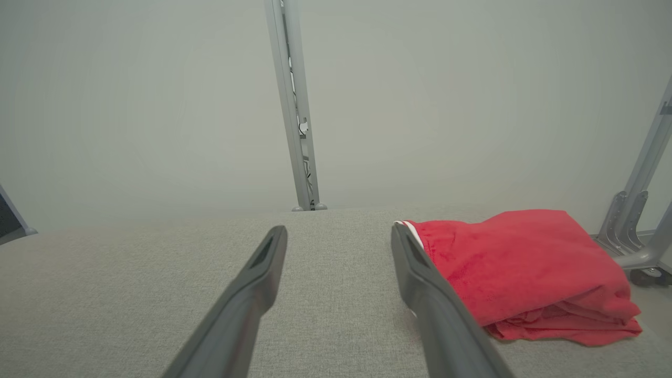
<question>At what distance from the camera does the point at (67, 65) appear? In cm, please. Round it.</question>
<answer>64cm</answer>
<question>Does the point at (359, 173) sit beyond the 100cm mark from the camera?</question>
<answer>no</answer>
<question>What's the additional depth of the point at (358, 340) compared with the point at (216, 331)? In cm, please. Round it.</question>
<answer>18cm</answer>
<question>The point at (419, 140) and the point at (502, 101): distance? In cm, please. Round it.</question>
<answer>24cm</answer>
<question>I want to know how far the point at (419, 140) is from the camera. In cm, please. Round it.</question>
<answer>73cm</answer>
